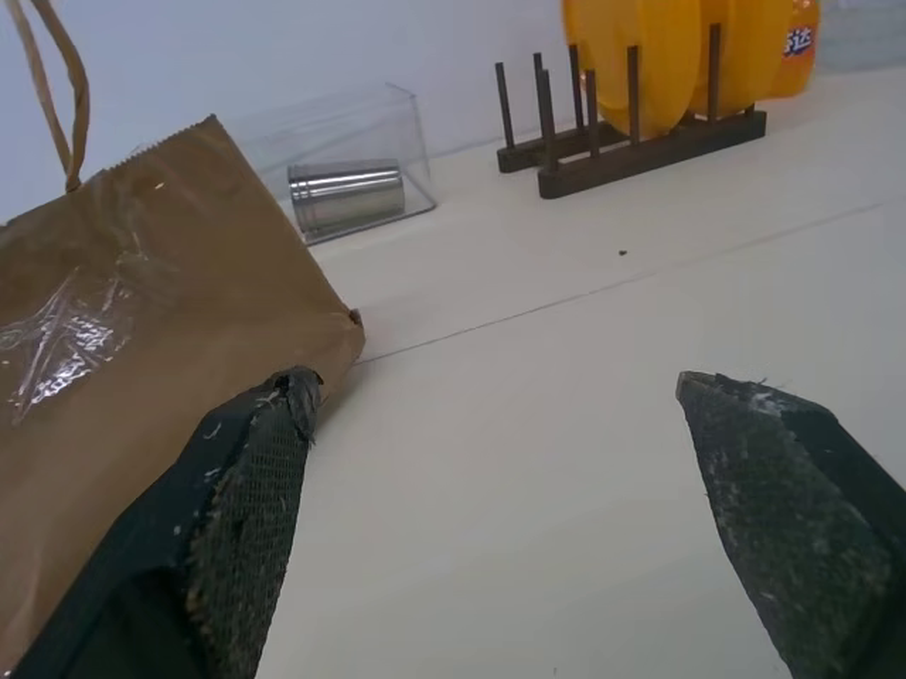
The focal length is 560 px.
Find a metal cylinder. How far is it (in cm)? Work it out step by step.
Pixel: (341, 198)
Opposite edges: (293, 203), (402, 193)
Size in the image = √((402 - 293)² + (203 - 193)²) = 109 px
Actual size ≈ 8.9 cm
Distance = focal length × actual size / size in the image = 560 × 8.9 / 109 = 45.7 cm
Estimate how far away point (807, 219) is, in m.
0.324
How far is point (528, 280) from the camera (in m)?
0.334
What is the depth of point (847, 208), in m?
0.325
